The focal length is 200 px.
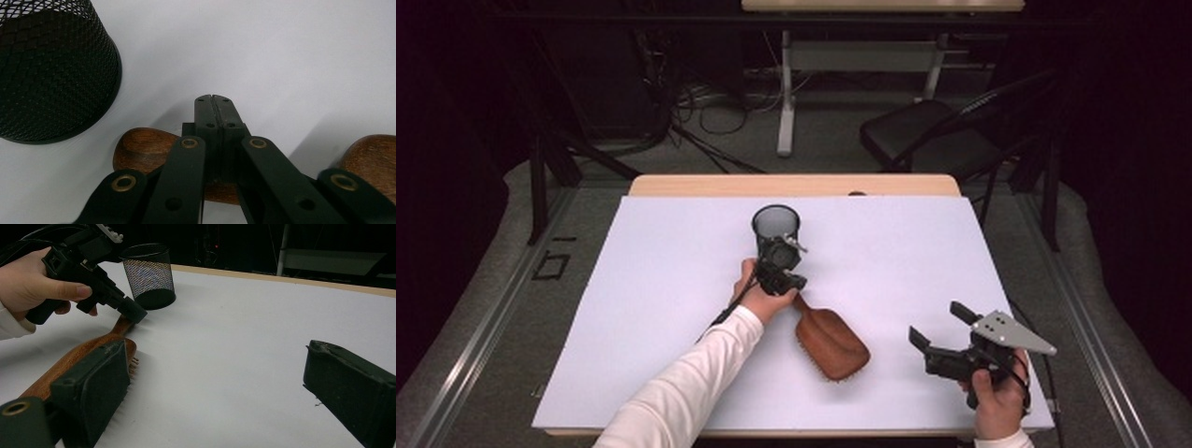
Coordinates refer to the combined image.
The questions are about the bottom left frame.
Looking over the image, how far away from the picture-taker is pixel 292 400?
20.0 cm

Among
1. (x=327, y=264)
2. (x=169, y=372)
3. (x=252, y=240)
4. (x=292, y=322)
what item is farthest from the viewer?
(x=252, y=240)

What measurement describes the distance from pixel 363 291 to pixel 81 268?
0.470 meters

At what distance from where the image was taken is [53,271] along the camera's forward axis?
23.1 cm

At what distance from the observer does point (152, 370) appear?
25.1cm

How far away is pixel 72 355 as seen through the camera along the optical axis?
21.6cm

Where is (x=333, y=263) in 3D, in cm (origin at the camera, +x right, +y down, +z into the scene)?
(90.0, -47.6, 133.0)

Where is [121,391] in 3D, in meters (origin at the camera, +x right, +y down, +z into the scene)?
(-0.031, 0.022, 0.081)

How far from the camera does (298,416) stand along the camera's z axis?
0.609 ft

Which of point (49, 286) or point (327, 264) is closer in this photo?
point (49, 286)

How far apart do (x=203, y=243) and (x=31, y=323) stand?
1687 mm

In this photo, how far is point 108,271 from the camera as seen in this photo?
593 mm

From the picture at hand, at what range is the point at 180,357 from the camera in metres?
0.265

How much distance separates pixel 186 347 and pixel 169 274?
0.155 meters

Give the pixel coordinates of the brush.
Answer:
(84, 352)

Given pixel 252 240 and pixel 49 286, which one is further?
pixel 252 240

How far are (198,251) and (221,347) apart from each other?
1.674 meters

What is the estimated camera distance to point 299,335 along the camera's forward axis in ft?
0.920
